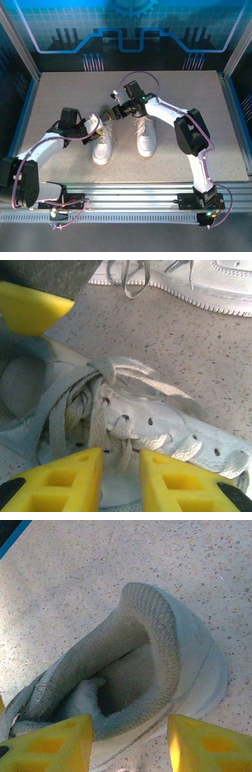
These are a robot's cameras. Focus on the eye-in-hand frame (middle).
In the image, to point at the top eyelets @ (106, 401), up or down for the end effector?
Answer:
Up
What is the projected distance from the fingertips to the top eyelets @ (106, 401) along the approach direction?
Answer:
Around 12 millimetres
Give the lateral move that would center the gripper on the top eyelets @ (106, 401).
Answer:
Left 7 millimetres
